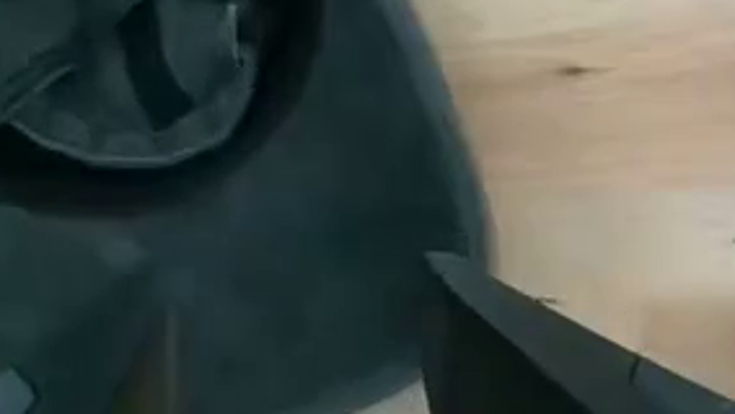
1. How far is the spot at pixel column 161, row 169 from the spot at pixel column 9, row 291?
(A) 5.4 centimeters
(B) 2.8 centimeters
(A) 5.4 centimeters
2. At what distance from the camera does the spot at pixel column 443, row 197 appear?
(A) 21.6 centimeters
(B) 47.1 centimeters
(C) 10.0 centimeters
(D) 4.6 centimeters
(A) 21.6 centimeters
3. Please report the distance between the lens and the spot at pixel column 707, row 247.
(A) 93.4 centimeters
(B) 10.6 centimeters
(C) 21.8 centimeters
(D) 45.1 centimeters
(C) 21.8 centimeters
4. What depth does the camera see the spot at pixel column 568, row 125 at?
(A) 10.8 centimeters
(B) 22.7 centimeters
(B) 22.7 centimeters
5. Give the depth of the spot at pixel column 707, row 182 relative to the camera.
(A) 21.9 centimeters
(B) 6.1 centimeters
(C) 41.5 centimeters
(D) 11.6 centimeters
(A) 21.9 centimeters
6. what depth is the spot at pixel column 9, row 291 at
(A) 12.9 centimeters
(B) 21.9 centimeters
(B) 21.9 centimeters
